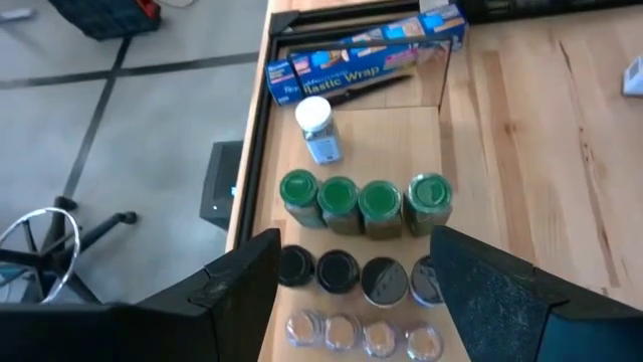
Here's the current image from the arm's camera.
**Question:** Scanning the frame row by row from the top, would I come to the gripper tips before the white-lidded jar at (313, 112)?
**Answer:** no

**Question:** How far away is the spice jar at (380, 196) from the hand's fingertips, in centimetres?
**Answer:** 23.8

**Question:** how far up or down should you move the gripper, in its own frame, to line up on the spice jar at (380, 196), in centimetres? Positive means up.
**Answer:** -7.4

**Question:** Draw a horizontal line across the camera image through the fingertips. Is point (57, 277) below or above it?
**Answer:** below

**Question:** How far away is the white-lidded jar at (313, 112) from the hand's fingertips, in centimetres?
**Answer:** 31.2

